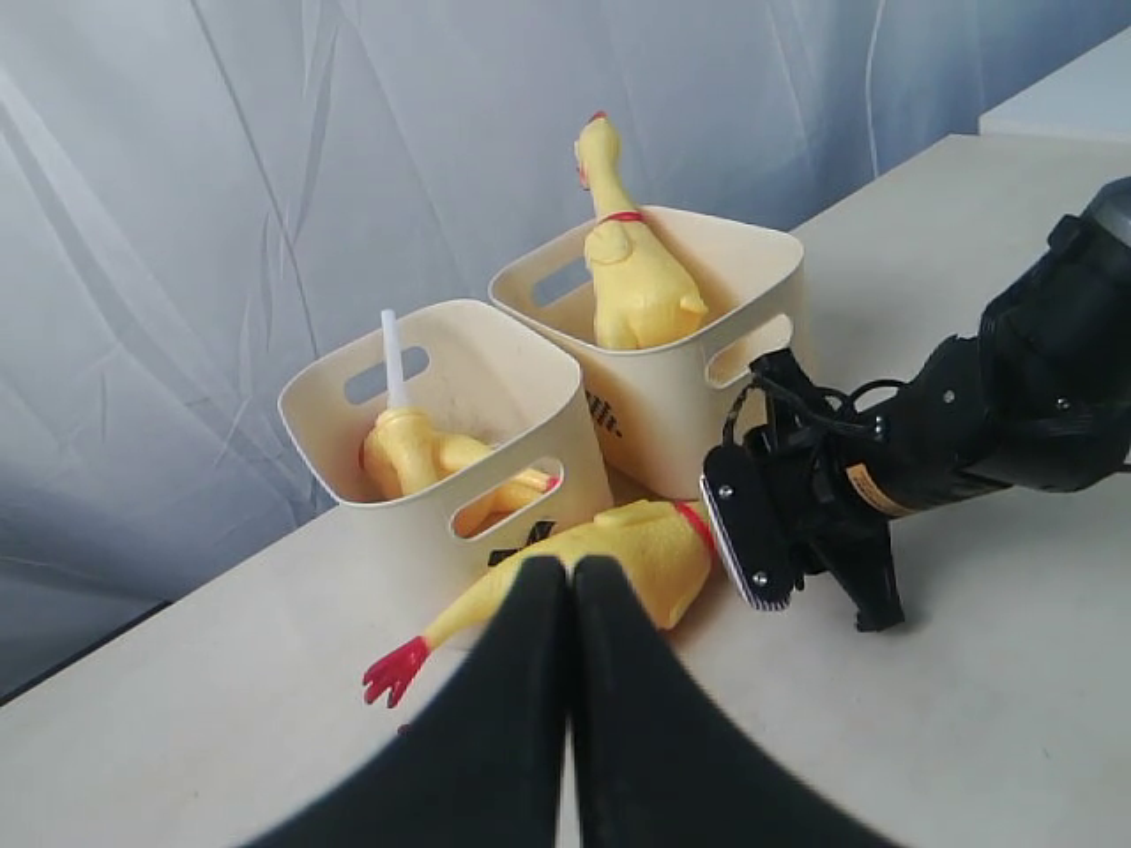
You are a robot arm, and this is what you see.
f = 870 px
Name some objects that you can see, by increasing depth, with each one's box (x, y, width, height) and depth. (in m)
1. yellow rubber chicken: [362, 500, 354, 208], 0.534 m
2. beige plastic bin: [490, 207, 323, 293], 0.595 m
3. yellow rubber chicken: [361, 309, 196, 228], 0.624 m
4. yellow rubber chicken: [574, 111, 135, 239], 0.639 m
5. beige plastic bin: [279, 300, 332, 332], 0.745 m

